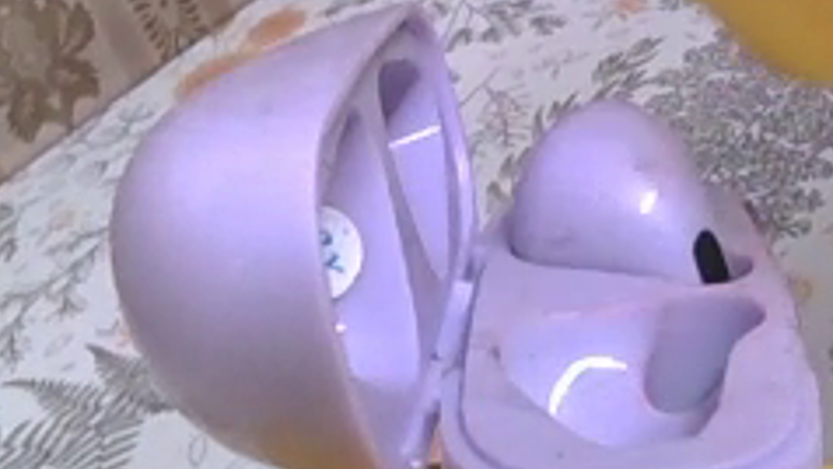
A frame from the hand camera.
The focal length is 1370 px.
- For someone standing across from the camera and looking straight back at it, is the earbud near (x=610, y=201) to the left or right of the lid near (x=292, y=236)?
- Left.
- So that the arms' paths don't cross, which object should the left-hand arm in the image handle, the lid or the earbud near (x=610, y=201)?
- The lid.
